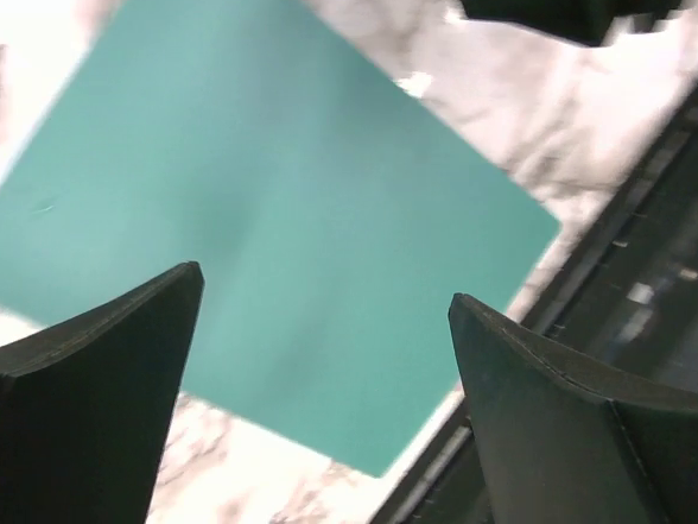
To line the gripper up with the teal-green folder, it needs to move 6.1 cm to the left.
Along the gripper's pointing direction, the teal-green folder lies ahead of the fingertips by 14.2 cm.
